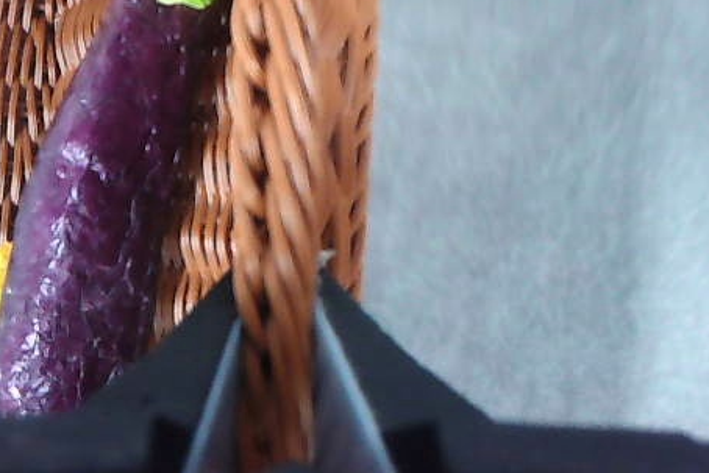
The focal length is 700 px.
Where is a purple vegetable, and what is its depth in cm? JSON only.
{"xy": [77, 305], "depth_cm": 18.1}
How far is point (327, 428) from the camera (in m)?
0.11
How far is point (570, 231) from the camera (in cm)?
24.7
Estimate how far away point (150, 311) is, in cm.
19.6
